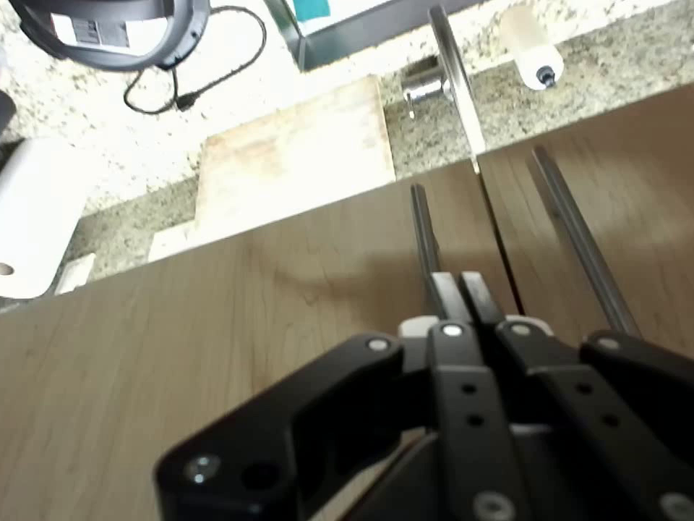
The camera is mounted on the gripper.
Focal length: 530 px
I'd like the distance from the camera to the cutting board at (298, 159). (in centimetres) Around 96.7 centimetres
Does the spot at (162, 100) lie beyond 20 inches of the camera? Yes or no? Yes
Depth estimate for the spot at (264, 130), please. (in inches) Around 41.8 inches
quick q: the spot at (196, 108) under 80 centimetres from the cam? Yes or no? No
